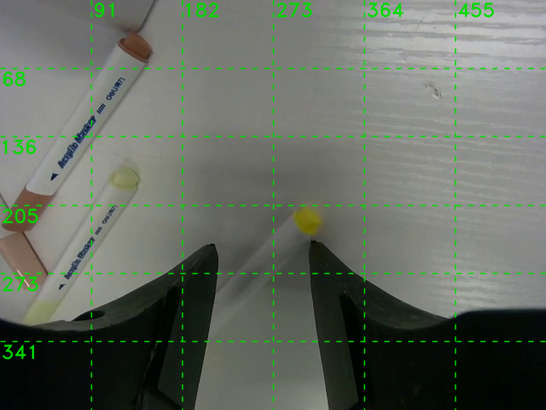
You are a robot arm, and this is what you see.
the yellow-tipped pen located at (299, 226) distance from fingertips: 1.9cm
